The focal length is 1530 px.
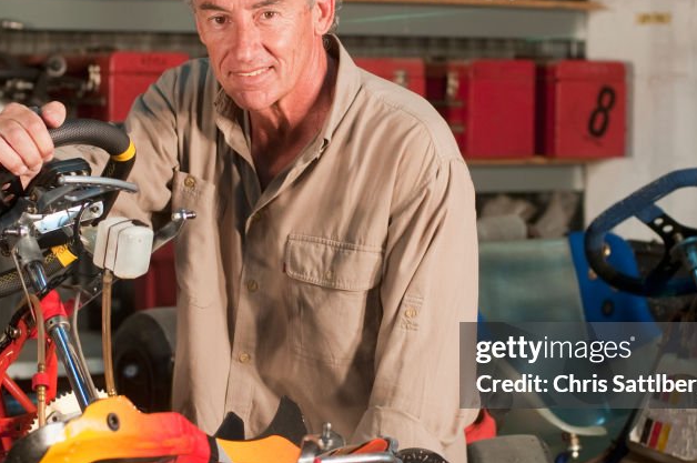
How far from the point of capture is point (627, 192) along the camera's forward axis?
578 centimetres

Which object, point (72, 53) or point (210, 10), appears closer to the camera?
point (210, 10)

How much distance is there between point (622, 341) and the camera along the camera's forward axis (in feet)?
12.2

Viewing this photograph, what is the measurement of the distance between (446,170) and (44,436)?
2.86 ft

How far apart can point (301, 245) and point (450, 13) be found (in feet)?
11.0

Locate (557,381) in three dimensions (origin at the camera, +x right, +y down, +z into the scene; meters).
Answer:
(0.47, 0.34, 3.45)

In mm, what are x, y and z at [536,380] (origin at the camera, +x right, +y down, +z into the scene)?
(420, 332, 3404)

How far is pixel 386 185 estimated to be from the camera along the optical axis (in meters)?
2.17

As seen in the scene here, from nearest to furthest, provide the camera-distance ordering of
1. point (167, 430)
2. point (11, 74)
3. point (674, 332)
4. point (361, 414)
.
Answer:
point (167, 430), point (361, 414), point (674, 332), point (11, 74)

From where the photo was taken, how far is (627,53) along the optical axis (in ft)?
19.1

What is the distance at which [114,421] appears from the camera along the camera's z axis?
1504 mm

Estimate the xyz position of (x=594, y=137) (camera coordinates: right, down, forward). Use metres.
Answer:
(0.91, -0.35, 5.63)

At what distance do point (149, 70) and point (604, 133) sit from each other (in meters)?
1.86

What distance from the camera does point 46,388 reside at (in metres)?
1.97

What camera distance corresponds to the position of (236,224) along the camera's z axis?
2.31m

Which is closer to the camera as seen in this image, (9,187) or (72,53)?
(9,187)

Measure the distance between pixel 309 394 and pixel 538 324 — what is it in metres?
1.62

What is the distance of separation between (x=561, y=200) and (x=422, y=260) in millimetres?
3816

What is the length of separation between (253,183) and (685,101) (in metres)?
3.65

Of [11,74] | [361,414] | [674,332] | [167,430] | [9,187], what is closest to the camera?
[167,430]

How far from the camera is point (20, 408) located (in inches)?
125

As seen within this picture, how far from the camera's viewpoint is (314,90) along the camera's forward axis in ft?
7.42

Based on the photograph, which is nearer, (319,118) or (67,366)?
(67,366)
